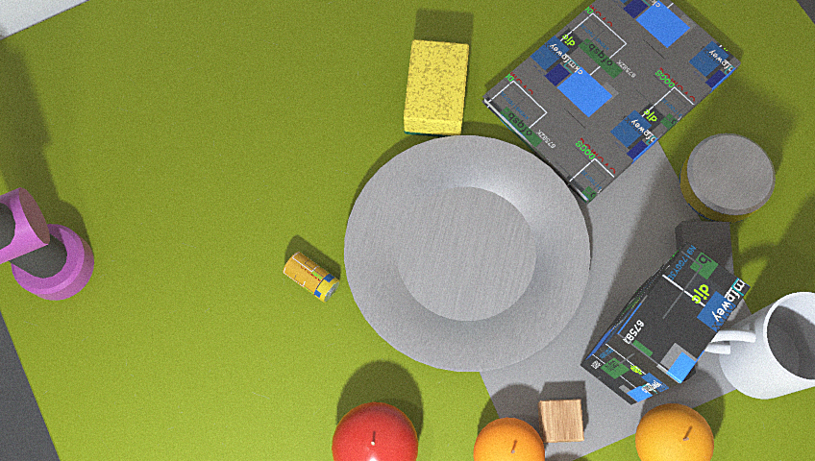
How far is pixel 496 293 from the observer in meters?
0.847

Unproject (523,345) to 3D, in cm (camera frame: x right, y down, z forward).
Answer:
(10.9, 10.8, 82.1)

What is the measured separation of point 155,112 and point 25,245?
23.2cm

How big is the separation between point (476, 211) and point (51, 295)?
1.366 ft

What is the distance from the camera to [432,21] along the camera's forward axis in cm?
94.1

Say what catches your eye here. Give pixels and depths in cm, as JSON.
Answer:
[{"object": "block", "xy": [560, 421], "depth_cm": 79.1}, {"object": "book", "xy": [609, 88], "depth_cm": 89.9}]

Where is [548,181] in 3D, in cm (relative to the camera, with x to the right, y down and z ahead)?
(14.0, -4.9, 86.9)

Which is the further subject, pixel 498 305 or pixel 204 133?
pixel 204 133

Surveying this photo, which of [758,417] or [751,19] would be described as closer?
[758,417]

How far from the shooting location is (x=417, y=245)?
2.829 feet

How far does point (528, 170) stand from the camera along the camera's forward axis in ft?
2.867

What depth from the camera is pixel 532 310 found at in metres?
0.836

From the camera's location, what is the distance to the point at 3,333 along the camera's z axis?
1.664 metres

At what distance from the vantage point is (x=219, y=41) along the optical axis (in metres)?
0.937

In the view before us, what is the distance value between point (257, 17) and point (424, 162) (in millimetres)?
250

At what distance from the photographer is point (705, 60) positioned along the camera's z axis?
0.908m

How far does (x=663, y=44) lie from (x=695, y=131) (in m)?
0.097

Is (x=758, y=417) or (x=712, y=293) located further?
(x=758, y=417)
